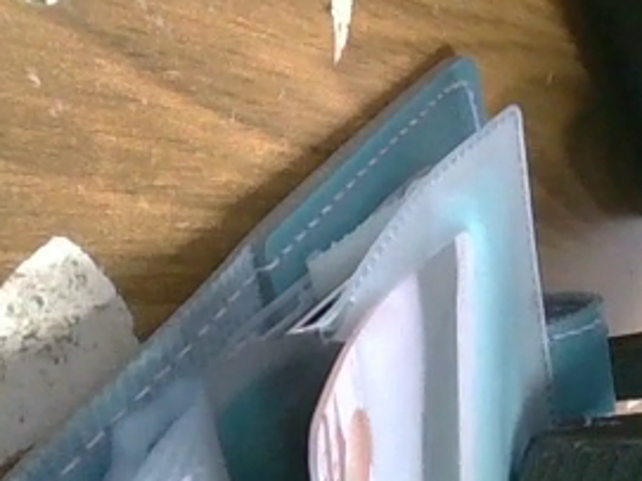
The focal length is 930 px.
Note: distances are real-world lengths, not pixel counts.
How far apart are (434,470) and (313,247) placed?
0.115 ft

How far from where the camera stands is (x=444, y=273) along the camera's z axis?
4.50 inches

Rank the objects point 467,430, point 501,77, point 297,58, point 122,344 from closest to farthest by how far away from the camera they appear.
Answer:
1. point 122,344
2. point 297,58
3. point 467,430
4. point 501,77

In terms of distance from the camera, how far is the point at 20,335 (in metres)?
0.071

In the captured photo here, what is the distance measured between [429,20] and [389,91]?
0.015 m

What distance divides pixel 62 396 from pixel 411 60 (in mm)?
68

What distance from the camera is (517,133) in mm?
129

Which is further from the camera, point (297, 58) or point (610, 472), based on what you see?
point (610, 472)

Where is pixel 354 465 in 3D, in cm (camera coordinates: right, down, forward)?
(0.3, 2.2, 9.0)

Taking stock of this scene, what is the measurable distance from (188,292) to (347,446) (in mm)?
21

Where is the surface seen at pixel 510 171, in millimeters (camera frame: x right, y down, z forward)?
(26, -9, 128)

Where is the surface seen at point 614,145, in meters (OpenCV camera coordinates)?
(0.065, -0.021, 0.207)

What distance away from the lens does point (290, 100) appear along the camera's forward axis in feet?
0.329

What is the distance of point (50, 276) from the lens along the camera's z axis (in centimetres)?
7.4

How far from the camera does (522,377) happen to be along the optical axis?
0.448 ft

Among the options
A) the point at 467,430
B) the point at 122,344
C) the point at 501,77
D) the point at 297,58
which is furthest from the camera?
the point at 501,77

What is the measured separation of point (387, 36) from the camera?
117mm

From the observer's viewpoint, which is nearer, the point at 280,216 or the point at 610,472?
the point at 280,216

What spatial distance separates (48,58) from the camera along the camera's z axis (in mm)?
73

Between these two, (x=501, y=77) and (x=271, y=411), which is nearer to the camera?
(x=271, y=411)

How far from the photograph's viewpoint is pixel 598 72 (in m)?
0.192

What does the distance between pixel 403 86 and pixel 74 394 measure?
6.4 cm

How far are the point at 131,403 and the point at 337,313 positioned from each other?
0.080ft
